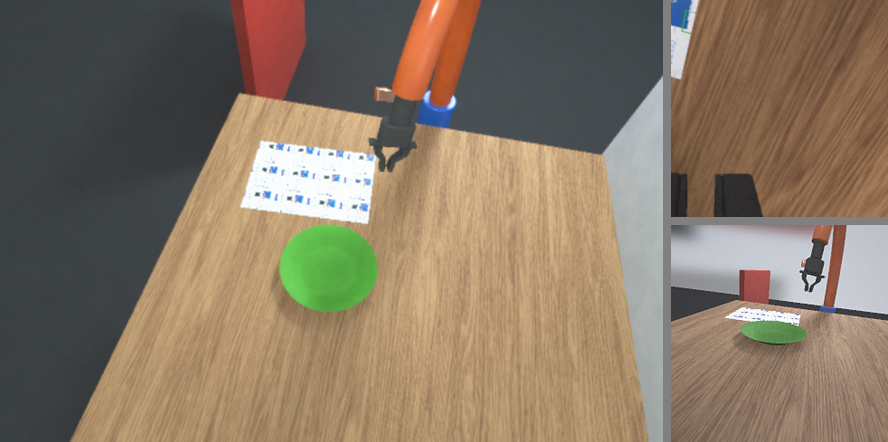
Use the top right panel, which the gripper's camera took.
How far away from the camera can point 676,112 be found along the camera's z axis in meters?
0.283

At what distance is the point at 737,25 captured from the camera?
24.6cm

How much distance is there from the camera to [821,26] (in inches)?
9.69

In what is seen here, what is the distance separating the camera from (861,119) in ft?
0.929
